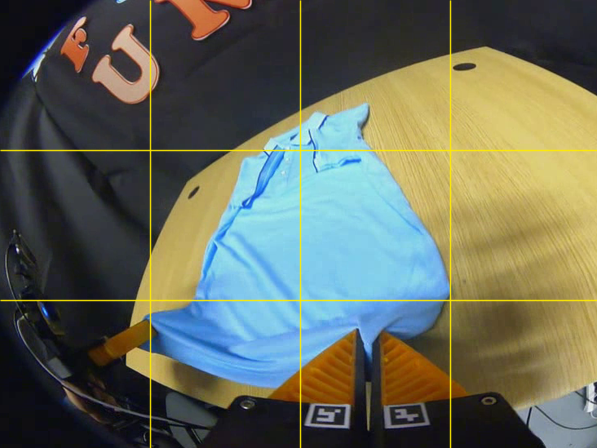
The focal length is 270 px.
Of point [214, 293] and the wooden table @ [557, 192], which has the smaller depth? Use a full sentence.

Point [214, 293] and the wooden table @ [557, 192] differ in depth, and the closer of them is the wooden table @ [557, 192].

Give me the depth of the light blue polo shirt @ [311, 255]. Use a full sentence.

The depth of the light blue polo shirt @ [311, 255] is 11.6 in.

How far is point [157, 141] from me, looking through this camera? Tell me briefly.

The z-distance from the camera to point [157, 141] is 29.2 in.

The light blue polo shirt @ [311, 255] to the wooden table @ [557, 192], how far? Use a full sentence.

Taking depth into account, the light blue polo shirt @ [311, 255] and the wooden table @ [557, 192] are 10.7 in apart.

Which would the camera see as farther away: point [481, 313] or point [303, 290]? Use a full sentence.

Comparing how far point [481, 313] and point [303, 290] are from the camera, the farther is point [303, 290].

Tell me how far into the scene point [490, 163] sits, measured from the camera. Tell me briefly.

The z-distance from the camera to point [490, 163] is 8.7 in.

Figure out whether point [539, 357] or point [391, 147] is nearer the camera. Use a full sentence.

In the depth comparison of point [391, 147] and point [539, 357], the closer one is point [539, 357].

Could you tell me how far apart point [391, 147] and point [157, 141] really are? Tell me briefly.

Between point [391, 147] and point [157, 141], the distance is 29.5 in.

